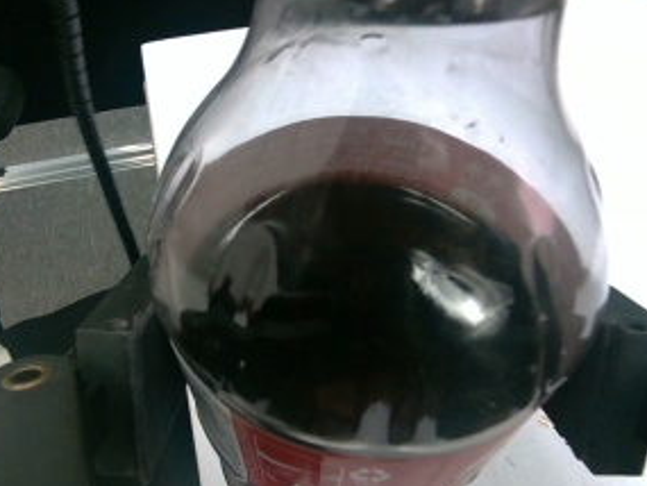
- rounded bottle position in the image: x=373, y=314
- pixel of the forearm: Not in view
